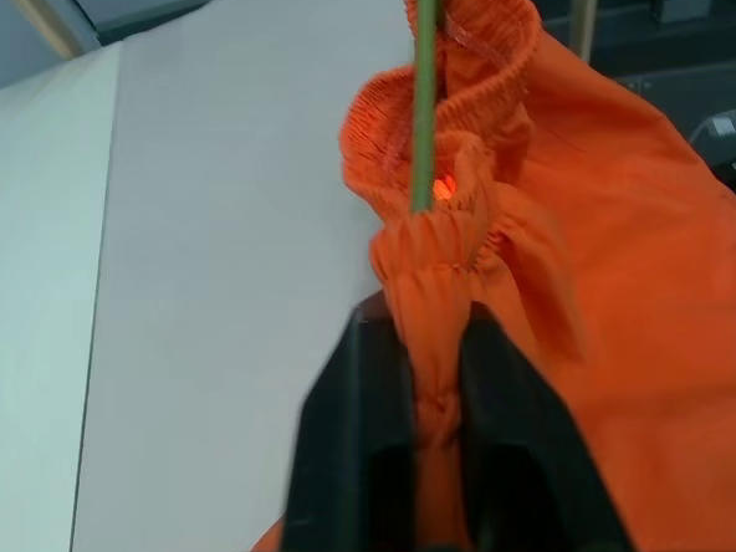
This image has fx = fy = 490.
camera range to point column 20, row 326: 36.0 cm.
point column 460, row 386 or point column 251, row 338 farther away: Point column 251, row 338.
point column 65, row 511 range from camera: 26.5 cm.
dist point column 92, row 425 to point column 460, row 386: 30.0 cm.
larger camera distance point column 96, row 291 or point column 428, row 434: Point column 96, row 291.
